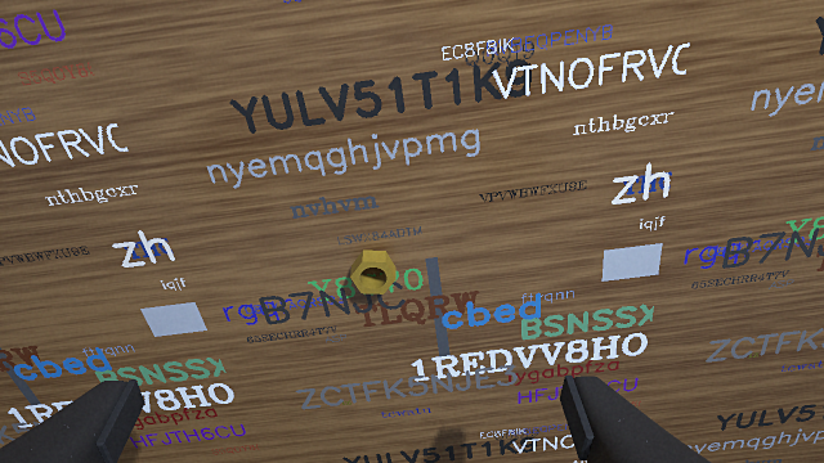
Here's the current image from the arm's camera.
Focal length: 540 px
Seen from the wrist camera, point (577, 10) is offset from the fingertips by 59mm to the right.
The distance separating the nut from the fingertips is 48mm.
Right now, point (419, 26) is 95mm from the gripper tips.
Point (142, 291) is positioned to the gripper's left.
